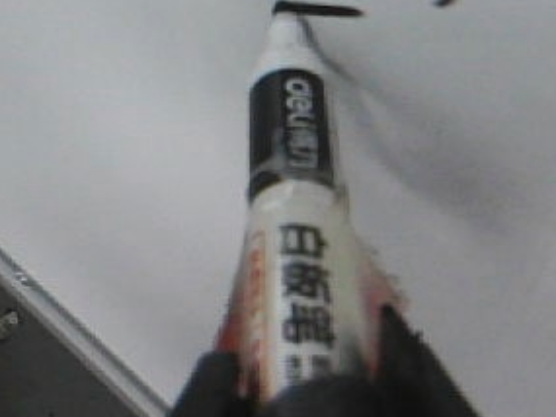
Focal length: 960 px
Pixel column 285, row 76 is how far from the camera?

Close to 16.4cm.

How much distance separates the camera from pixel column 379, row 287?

Depth: 13.7cm.

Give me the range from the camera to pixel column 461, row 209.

18.1cm, roughly.

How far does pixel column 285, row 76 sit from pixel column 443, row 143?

3.4cm

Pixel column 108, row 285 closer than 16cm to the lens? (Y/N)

N

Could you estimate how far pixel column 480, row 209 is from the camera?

Approximately 17.8cm.

